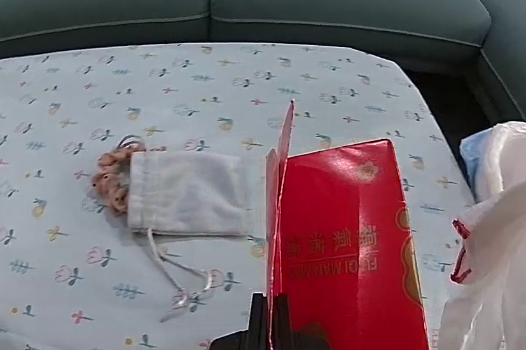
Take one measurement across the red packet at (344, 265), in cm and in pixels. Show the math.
Real span ≈ 4.9 cm
Edges: (271, 277), (413, 254)
Span in the image = √((413 − 271)² + (277 − 254)²) = 144 px
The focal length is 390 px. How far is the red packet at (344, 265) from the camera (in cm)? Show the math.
Distance from the camera = focal length × real span ÷ span in the image = 390 × 4.9 ÷ 144 = 13.3 cm
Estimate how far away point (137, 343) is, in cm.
24.5
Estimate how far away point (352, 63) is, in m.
0.47
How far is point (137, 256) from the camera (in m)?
0.29
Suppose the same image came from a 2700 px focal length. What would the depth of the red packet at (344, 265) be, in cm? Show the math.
Distance from the camera = focal length × real span ÷ span in the image = 2700 × 4.9 ÷ 144 = 91.9 cm
